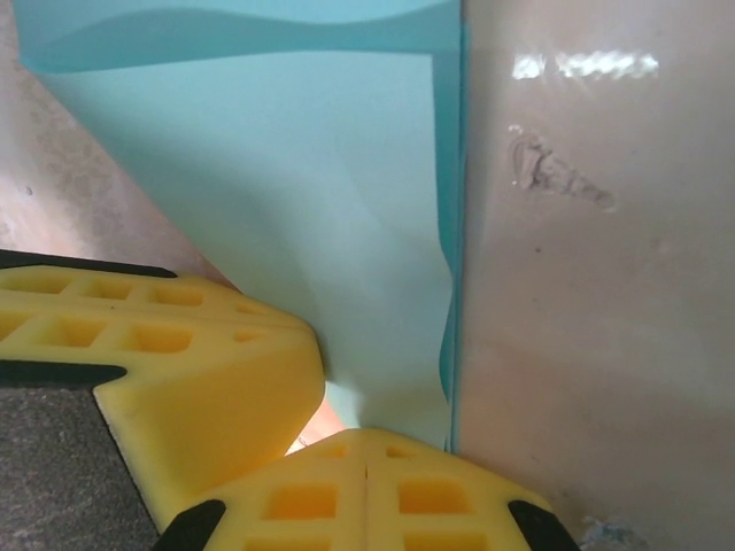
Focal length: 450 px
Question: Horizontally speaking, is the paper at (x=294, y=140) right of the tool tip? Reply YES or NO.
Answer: NO

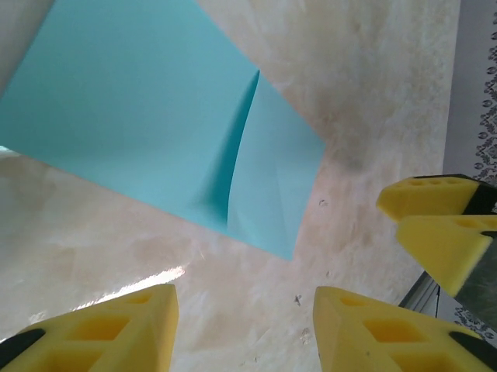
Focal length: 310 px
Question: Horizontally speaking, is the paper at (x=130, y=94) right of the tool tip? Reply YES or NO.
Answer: NO

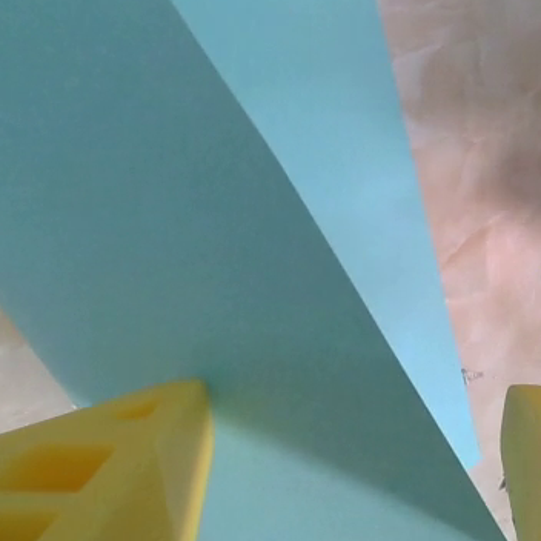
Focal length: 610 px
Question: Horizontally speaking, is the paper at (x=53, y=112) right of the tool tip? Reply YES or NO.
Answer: NO

